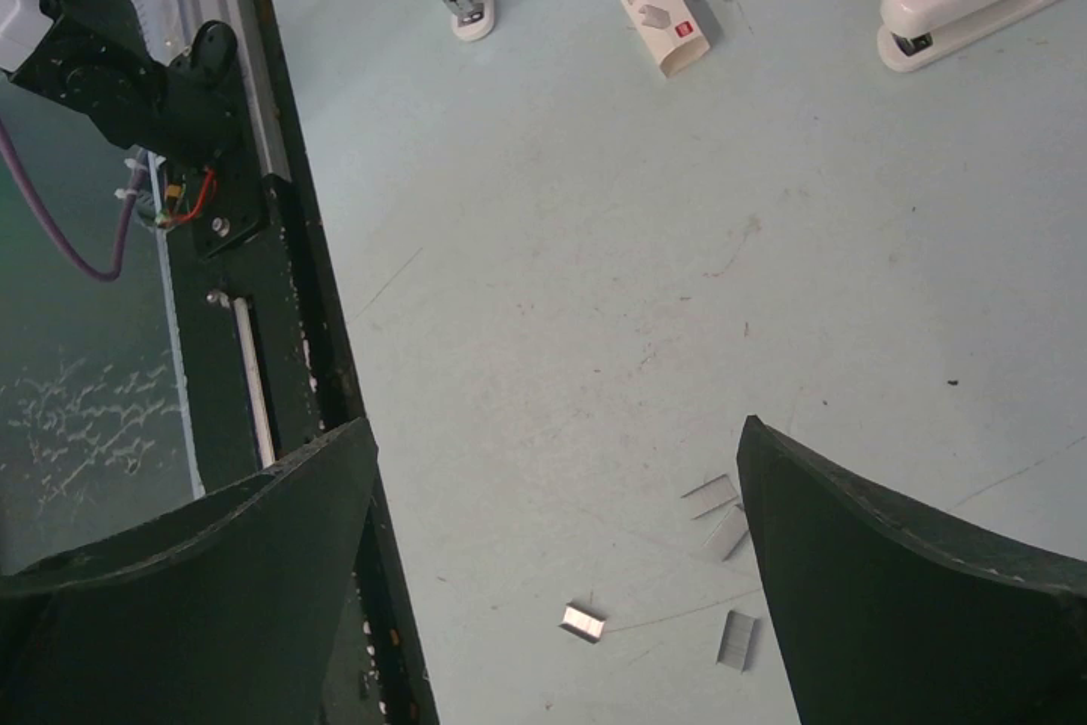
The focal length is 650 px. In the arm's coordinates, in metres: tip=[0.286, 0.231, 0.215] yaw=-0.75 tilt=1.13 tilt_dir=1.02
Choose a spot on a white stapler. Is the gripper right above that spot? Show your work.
White stapler: at (930, 29)
Spot straight below the gripper: (711, 468)
Gap right in the image ≈ 0.117 m
Gap up in the image ≈ 0.195 m
Image right, in the arm's axes = (cos(yaw), sin(yaw)) = (cos(-0.75), sin(-0.75)) = (0.732, -0.682)
Image up, in the arm's axes = (-sin(yaw), cos(yaw)) = (0.682, 0.732)
Move = gap right × image right + gap up × image up = 0.117 × (0.732, -0.682) + 0.195 × (0.682, 0.732) = (0.219, 0.063) m
Goal = tip + move = (0.286, 0.231) + (0.219, 0.063) = (0.505, 0.294) m
Distance to move = √(0.219² + 0.063²) = 0.228 m
Lined up (within 0.02 m)? 0.228 ≥ 0.02, so no
